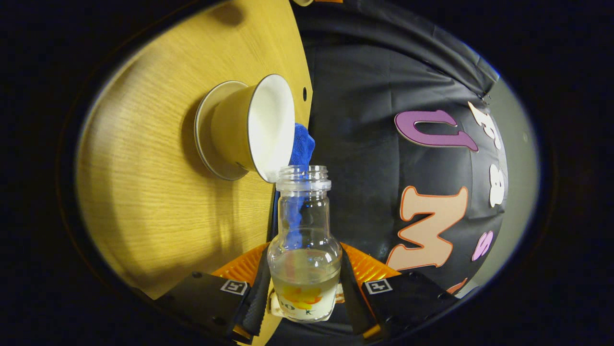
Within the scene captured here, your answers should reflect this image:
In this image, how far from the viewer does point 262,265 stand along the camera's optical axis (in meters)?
0.093

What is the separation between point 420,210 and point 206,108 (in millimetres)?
607

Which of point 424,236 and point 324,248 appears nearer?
point 324,248

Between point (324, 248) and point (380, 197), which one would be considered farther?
point (380, 197)

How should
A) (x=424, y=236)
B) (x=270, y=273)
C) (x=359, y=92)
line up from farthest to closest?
(x=359, y=92) → (x=424, y=236) → (x=270, y=273)

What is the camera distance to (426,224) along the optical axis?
1.316ft

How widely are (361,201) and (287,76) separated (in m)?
0.486

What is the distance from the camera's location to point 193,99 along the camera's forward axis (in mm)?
99

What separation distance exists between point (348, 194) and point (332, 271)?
0.427 meters

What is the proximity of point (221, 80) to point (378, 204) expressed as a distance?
21.15 inches

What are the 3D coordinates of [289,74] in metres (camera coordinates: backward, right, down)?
(-0.334, -0.053, -0.321)

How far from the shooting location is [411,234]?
0.413 metres

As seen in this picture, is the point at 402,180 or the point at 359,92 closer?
the point at 402,180

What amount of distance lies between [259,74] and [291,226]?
0.899 feet

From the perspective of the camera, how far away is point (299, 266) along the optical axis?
9.1 centimetres

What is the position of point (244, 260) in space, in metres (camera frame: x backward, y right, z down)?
(-0.097, -0.051, 0.075)

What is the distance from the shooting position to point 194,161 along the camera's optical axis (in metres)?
0.115

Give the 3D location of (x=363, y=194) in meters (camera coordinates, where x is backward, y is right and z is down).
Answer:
(-0.488, 0.185, 0.067)

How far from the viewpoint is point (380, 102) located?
20.27 inches

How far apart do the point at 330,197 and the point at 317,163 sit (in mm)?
147

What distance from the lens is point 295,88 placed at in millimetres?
394

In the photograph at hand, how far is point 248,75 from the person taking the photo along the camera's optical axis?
17.4 cm

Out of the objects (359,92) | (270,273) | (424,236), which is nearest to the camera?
(270,273)
